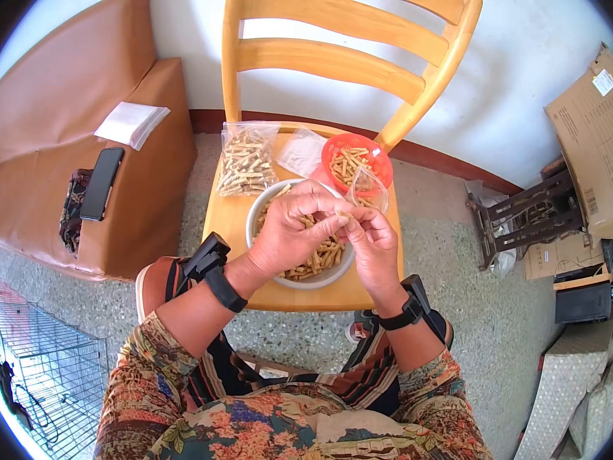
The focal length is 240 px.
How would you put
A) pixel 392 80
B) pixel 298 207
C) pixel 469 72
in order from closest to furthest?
pixel 298 207 → pixel 392 80 → pixel 469 72

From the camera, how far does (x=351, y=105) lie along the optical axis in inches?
30.48

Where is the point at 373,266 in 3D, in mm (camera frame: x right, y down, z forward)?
(87, 48, 296)

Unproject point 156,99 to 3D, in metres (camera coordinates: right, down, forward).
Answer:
(-0.394, -0.342, 0.452)

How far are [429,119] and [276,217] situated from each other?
0.875 m

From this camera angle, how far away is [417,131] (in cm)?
90.1

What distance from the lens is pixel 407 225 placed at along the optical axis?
99.1 cm

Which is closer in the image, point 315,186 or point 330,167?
point 315,186

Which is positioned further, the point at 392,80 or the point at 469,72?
the point at 469,72

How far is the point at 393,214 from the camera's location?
20.70 inches

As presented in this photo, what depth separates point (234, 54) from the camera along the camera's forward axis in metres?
0.294

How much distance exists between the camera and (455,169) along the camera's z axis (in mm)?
1080

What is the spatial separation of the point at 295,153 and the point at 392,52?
430 millimetres

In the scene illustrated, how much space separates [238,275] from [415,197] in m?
1.025

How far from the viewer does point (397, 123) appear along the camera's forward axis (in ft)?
1.558

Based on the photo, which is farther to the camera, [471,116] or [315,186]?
[471,116]

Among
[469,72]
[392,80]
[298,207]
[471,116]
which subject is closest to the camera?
[298,207]

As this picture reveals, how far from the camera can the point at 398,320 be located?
305mm

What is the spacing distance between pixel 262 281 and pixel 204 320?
3.40 inches

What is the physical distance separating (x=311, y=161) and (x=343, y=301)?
1.008ft

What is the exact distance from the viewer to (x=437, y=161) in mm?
1057

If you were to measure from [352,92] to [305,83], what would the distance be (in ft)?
0.557

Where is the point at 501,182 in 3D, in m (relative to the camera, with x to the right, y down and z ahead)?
(1.209, -0.298, 1.070)
